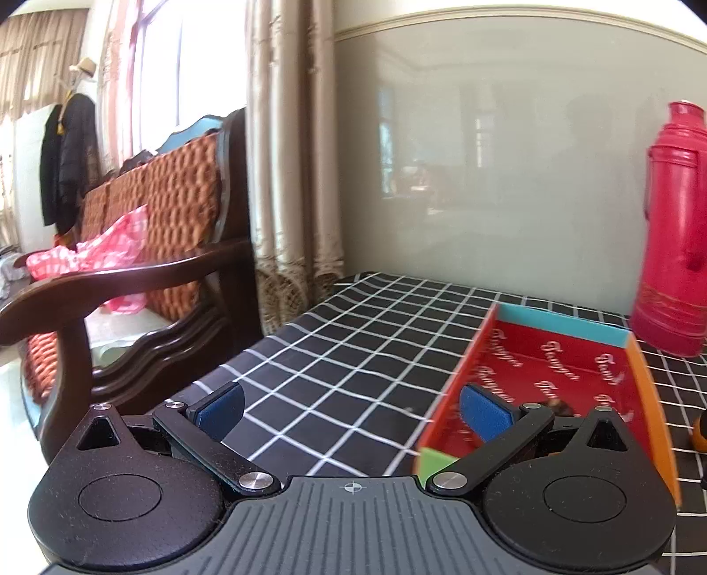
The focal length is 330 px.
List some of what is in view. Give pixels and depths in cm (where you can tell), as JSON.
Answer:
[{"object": "wooden sofa", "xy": [145, 266]}, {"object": "table", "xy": [354, 327], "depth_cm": 42.9}]

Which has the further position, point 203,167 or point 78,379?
point 203,167

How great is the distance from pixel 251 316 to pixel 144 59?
1669 millimetres

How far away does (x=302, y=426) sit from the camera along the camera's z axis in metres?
0.256

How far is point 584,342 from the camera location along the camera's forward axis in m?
0.291

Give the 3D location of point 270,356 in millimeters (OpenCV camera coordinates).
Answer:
(-92, 58, 362)

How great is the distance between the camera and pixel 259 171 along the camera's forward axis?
1.858 ft

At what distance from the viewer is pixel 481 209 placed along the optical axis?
535 millimetres

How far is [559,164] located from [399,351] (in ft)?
1.360

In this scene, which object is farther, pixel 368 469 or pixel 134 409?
pixel 134 409

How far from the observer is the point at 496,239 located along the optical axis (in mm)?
537

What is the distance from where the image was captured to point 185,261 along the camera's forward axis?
1.827 ft

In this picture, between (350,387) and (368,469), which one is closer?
(368,469)

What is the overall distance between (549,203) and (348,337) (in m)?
0.402

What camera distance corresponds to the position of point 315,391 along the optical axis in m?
0.301

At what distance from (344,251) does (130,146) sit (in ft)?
4.923

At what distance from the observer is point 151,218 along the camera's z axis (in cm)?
83.8

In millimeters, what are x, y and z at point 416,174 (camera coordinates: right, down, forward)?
(122, -244, 579)
